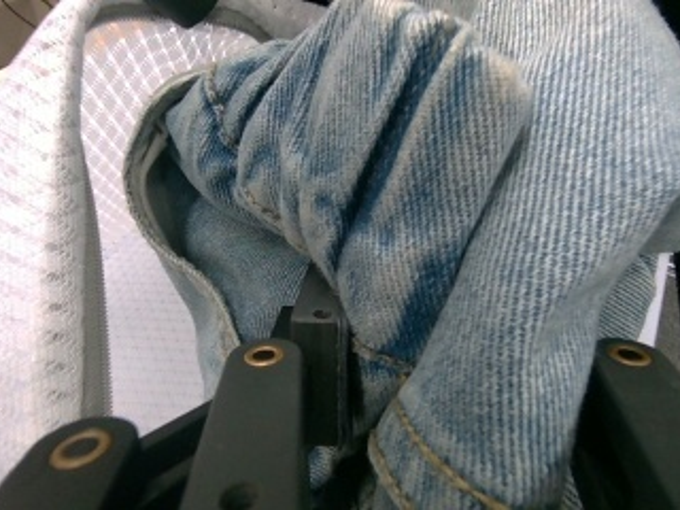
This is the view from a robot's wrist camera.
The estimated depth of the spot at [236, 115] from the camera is 3.6 inches.
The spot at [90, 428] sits 2.6 inches from the camera.
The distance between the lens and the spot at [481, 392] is 2.4 inches.
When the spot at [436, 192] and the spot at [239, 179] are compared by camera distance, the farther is the spot at [239, 179].
